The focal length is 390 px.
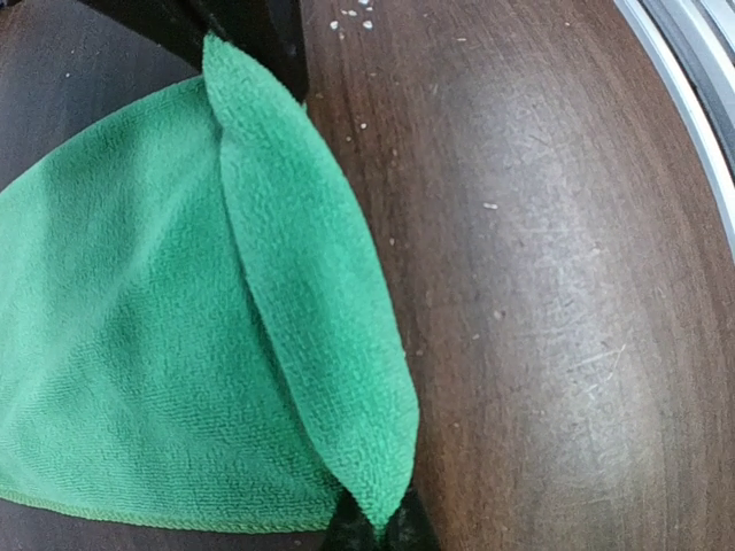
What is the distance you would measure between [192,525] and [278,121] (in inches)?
4.72

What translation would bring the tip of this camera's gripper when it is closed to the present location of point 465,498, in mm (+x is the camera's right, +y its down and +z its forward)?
(24, 8, 5)

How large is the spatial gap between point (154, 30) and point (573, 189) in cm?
12.4

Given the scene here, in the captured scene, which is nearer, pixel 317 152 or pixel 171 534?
pixel 317 152

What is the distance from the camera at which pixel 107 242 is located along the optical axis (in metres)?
0.111

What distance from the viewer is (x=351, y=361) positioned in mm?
79

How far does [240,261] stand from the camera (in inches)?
3.93

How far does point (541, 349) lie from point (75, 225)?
166mm

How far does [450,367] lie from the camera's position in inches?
4.09

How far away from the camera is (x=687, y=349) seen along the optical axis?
93mm

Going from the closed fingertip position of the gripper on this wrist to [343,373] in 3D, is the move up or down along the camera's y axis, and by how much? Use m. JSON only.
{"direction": "up", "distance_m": 0.035}

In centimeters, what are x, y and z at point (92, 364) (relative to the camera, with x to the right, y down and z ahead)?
(-9.6, 2.6, 10.4)

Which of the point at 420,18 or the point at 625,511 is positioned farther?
the point at 420,18

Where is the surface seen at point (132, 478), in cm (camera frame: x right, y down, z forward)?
(-8.1, 6.3, 10.0)

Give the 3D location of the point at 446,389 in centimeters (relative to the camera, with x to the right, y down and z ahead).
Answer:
(1.9, 2.8, 10.3)

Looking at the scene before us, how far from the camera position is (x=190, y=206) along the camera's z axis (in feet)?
0.342

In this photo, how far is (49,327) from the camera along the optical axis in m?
0.112

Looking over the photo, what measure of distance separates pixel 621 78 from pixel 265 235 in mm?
131

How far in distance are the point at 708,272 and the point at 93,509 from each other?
0.230 meters

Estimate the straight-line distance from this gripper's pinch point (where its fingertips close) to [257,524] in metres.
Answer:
0.040

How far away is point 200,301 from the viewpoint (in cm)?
10.2

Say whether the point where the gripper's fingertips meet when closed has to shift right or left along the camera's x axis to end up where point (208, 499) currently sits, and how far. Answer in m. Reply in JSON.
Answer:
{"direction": "left", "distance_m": 0.052}

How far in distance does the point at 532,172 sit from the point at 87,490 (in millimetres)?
188

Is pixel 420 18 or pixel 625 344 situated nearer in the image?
pixel 625 344

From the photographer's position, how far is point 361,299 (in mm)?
83
